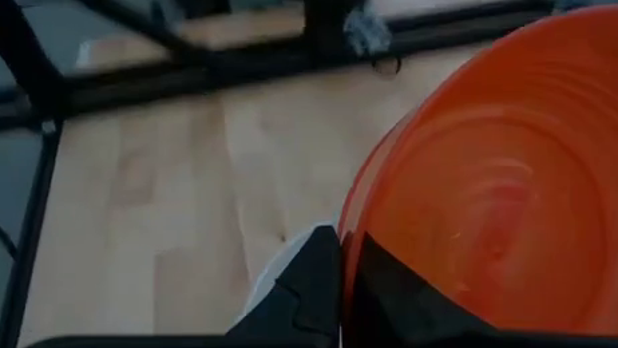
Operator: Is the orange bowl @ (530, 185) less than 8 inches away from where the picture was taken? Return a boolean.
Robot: true
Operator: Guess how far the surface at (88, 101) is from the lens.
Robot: 55.4 centimetres
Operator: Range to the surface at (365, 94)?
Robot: 55.7 centimetres
